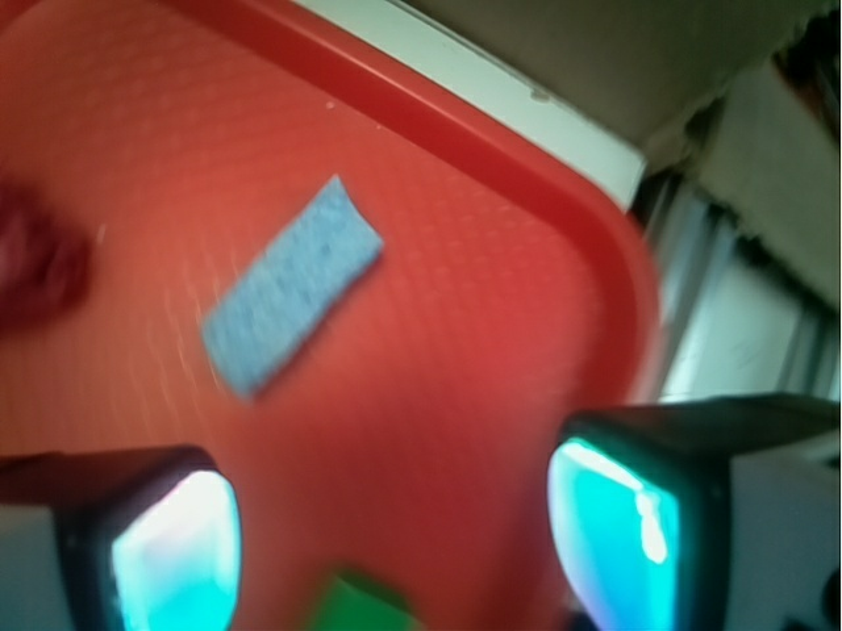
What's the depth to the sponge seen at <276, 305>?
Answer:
13.3 centimetres.
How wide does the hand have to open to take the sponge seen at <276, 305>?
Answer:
2.7 centimetres.
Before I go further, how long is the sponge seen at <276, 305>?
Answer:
6.6 centimetres.
